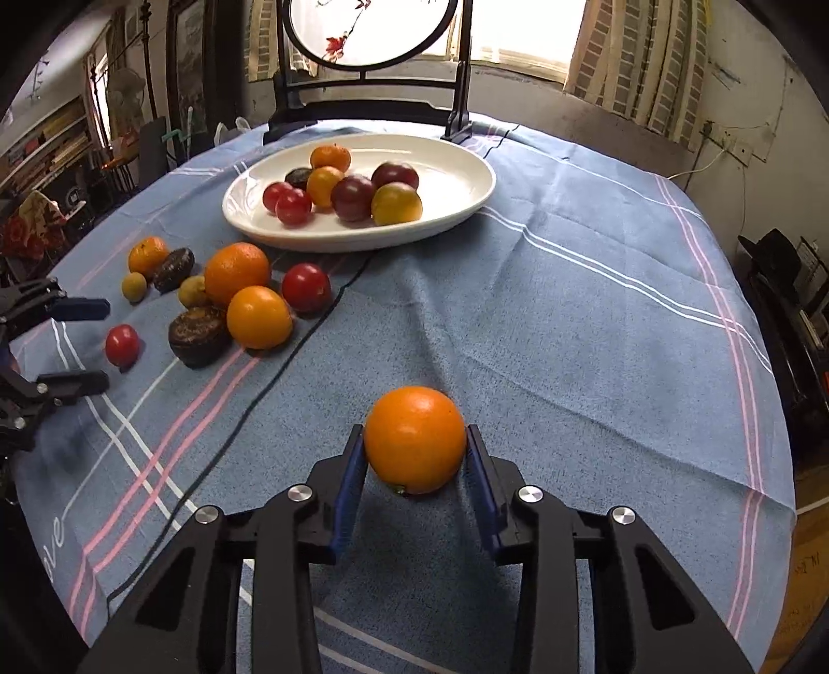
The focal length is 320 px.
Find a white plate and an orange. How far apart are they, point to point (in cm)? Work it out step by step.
White plate: pixel (456, 218), depth ≈ 20.2 cm
Orange: pixel (415, 441), depth ≈ 10.4 cm
Gap across the image ≈ 12.4 cm
Depth gap = 20.2 − 10.4 = 9.8 cm
Total distance = √(gap across the image² + depth gap²) = √(12.4² + 9.8²) = 15.8 cm
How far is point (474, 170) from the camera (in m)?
0.28
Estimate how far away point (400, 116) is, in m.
0.41
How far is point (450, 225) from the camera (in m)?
0.21
